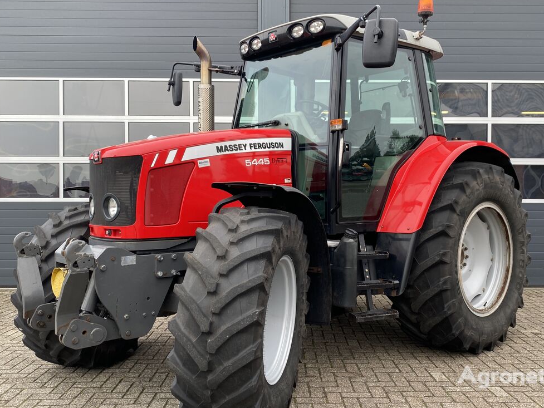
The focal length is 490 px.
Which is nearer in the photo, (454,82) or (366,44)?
(366,44)

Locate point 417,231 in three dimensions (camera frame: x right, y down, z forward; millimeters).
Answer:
(1043, 196, 3481)

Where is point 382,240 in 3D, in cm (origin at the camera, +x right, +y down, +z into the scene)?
(82, 27, 362)

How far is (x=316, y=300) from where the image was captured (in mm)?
3084

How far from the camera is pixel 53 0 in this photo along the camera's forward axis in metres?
6.84

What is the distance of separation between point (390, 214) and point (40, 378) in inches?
107

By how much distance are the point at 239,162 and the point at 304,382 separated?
59.6 inches

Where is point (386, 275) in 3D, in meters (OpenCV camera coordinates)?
(0.83, 0.52, 3.55)

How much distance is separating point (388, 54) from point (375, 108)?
934mm

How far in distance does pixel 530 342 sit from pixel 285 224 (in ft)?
9.13

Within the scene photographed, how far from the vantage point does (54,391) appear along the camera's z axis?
318cm

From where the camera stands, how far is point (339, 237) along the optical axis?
3591 millimetres

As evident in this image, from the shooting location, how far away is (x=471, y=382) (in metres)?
3.21

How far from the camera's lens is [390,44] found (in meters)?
2.85

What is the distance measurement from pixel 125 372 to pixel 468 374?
240 cm

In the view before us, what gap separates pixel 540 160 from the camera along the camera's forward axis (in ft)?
21.7

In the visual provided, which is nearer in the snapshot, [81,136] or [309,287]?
[309,287]

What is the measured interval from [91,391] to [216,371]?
135 cm

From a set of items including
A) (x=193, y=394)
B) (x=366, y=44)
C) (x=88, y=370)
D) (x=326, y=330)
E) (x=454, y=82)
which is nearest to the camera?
(x=193, y=394)

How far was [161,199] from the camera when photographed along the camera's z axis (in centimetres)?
289

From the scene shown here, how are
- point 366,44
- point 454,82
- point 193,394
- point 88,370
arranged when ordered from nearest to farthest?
point 193,394 < point 366,44 < point 88,370 < point 454,82

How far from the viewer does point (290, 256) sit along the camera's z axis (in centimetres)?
272

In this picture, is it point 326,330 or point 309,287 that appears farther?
point 326,330
